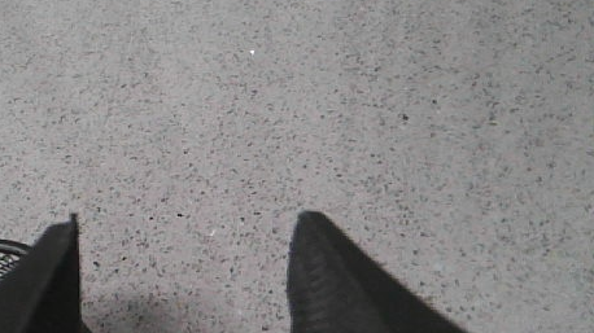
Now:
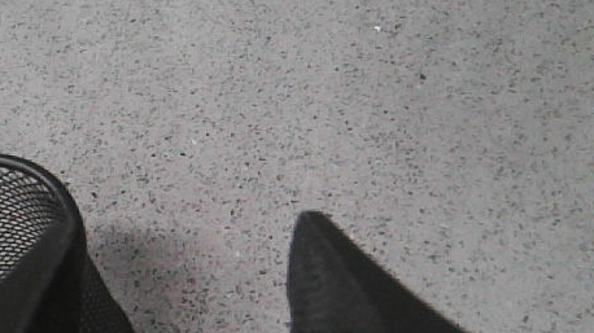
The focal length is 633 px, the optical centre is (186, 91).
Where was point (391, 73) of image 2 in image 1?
[374, 116]
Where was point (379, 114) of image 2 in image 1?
[366, 158]
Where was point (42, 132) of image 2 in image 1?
[42, 205]
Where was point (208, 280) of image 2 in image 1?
out of view
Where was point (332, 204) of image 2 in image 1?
hidden
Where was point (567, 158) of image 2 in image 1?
[552, 187]
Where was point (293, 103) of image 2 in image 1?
[283, 153]
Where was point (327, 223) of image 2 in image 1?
on the gripper
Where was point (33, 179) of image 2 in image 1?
hidden
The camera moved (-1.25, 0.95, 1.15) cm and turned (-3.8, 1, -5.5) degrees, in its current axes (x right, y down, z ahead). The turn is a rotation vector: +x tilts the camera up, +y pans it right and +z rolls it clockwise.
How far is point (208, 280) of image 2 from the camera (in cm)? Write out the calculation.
Match in image 1: out of view, so can't triangulate
Depth ≈ 28.1 cm
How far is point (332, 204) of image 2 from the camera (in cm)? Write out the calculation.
Match in image 1: hidden, so can't triangulate
Depth ≈ 29.6 cm
